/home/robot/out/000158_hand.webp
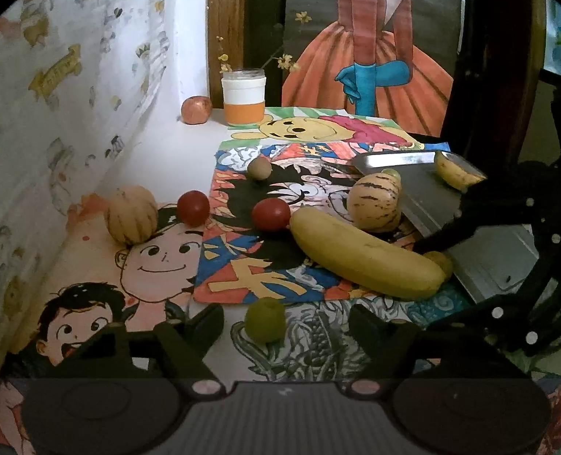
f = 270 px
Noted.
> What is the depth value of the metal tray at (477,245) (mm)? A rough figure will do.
Approx. 226 mm.
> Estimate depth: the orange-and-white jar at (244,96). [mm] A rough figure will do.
Approx. 460 mm.
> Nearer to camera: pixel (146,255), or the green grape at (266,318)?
The green grape at (266,318).
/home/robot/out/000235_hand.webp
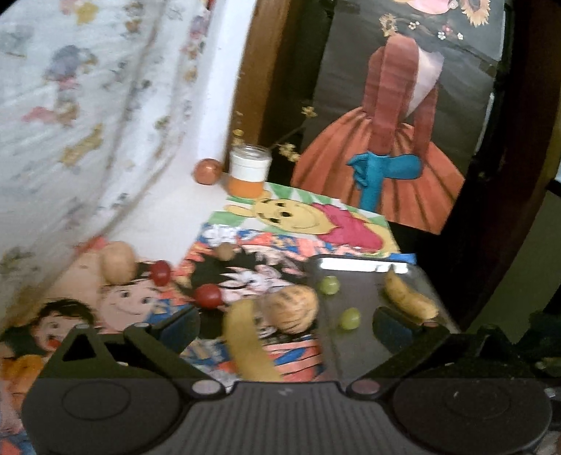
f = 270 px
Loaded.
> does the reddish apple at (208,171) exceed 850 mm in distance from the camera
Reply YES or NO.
NO.
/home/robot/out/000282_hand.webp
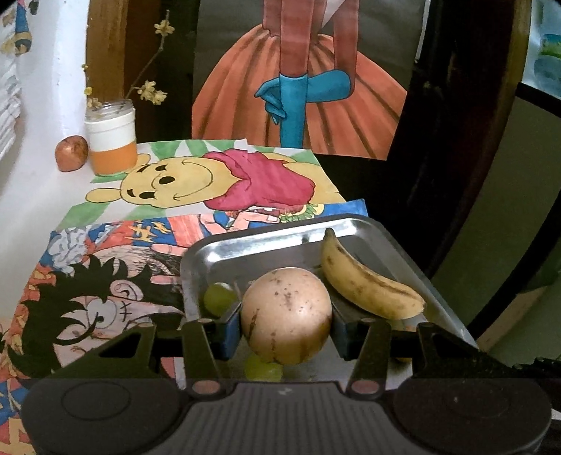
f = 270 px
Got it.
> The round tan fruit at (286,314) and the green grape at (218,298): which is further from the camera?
The green grape.
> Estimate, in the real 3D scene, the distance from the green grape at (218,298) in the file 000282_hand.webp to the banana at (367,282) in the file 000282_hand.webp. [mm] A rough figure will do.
Approx. 115 mm.
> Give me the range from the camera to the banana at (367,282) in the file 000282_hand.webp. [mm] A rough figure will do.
Approx. 201 mm.
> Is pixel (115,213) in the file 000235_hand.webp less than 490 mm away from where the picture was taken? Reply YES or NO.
YES.
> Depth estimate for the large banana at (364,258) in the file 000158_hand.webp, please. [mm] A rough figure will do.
Approx. 175 mm.
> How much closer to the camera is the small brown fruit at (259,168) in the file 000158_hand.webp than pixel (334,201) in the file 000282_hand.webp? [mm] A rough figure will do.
64 mm.
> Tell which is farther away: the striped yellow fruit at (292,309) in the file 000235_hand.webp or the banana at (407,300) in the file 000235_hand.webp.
The banana.
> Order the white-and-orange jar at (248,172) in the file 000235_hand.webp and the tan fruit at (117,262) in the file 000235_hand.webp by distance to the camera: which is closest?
The tan fruit.
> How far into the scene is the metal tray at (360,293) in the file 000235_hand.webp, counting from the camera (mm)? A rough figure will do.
Approx. 376 mm.
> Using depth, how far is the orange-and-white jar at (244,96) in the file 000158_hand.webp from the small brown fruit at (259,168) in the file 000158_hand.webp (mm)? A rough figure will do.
Approx. 241 mm.
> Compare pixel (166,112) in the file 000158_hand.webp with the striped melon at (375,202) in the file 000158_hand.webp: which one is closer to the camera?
The striped melon at (375,202) in the file 000158_hand.webp.
